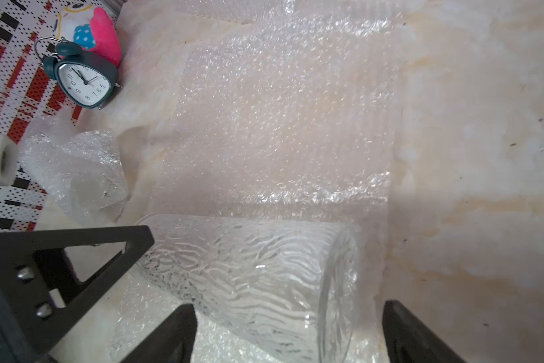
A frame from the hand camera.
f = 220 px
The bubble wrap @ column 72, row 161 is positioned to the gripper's left.
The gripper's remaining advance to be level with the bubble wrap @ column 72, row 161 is 25.8 centimetres.
